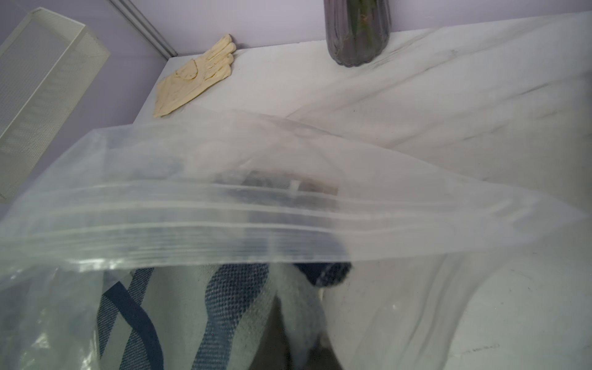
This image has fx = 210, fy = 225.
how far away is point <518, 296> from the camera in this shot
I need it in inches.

The camera is 7.8 inches from point <518, 296>.

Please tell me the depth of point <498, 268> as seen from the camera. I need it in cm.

Roughly 20.9 centimetres from the viewpoint.

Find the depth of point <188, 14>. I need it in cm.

Roughly 51.6 centimetres.

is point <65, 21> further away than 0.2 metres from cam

Yes.

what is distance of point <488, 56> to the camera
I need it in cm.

29.0 centimetres.

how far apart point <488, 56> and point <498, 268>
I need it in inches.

roughly 10.5 inches

